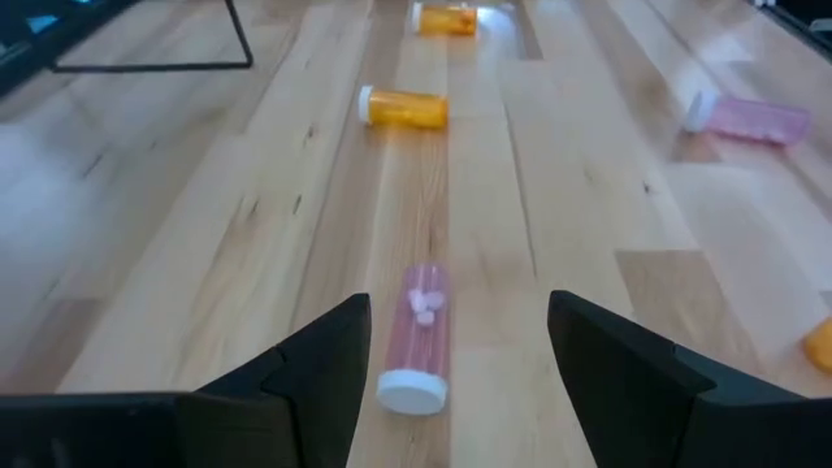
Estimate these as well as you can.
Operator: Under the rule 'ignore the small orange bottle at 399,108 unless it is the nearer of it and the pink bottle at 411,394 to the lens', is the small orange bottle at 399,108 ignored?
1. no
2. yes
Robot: 2. yes
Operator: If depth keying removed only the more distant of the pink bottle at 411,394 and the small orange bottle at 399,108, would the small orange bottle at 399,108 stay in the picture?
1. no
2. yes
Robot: 1. no
